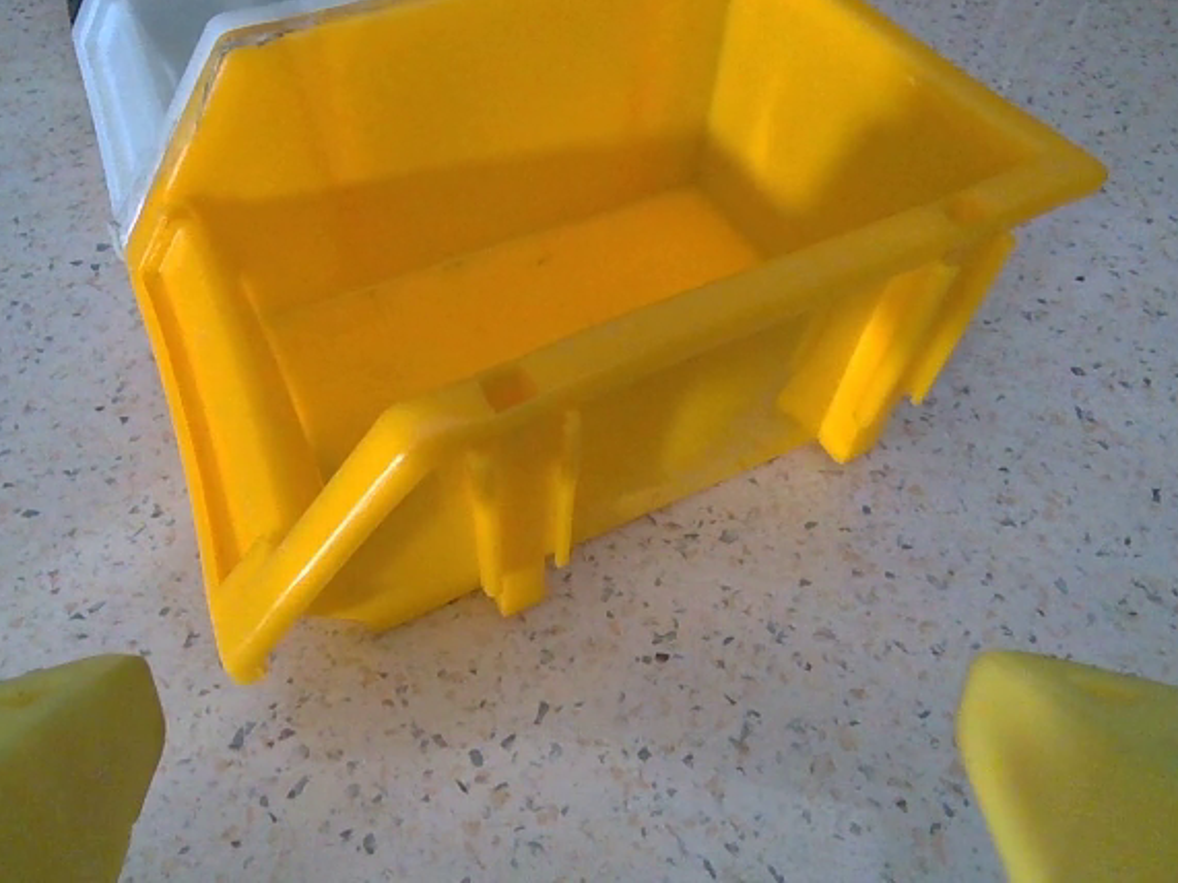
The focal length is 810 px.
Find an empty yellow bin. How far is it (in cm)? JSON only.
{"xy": [562, 357], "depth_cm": 12.0}
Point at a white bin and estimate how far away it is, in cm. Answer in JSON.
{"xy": [131, 17], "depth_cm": 25.6}
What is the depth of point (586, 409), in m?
0.13
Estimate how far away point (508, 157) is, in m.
0.22
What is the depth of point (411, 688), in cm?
16.7
